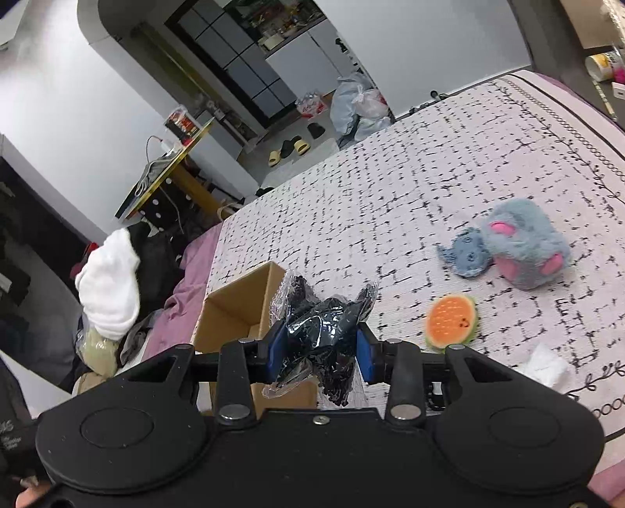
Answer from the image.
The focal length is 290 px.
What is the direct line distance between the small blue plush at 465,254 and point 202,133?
approx. 96.2 cm

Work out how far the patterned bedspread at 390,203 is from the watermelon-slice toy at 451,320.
approx. 25.1 cm

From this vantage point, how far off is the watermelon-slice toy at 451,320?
approx. 25.3 cm

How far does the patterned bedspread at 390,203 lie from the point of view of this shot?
approx. 45.6 cm

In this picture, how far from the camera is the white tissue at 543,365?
approx. 17.9 cm

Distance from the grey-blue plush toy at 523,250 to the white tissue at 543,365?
approx. 10.4 cm

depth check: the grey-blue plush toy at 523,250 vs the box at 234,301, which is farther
the box

